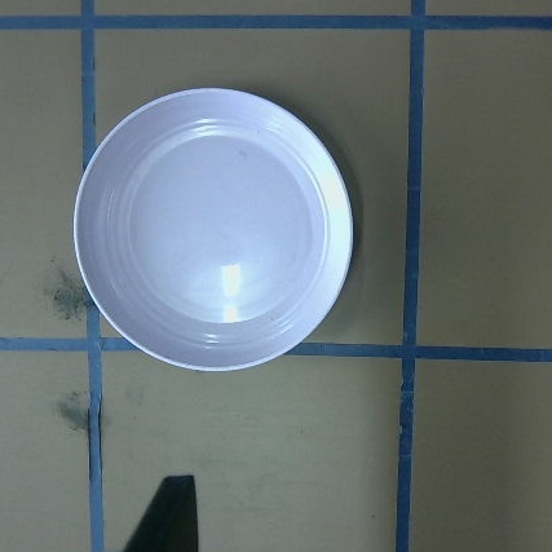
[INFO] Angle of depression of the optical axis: 80 deg
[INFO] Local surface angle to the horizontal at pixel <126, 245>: 22 deg
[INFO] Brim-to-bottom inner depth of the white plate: 2.1 cm
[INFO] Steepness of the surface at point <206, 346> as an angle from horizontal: 41 deg
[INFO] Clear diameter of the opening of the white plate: 19.0 cm
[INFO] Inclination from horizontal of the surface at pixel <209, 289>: 0 deg
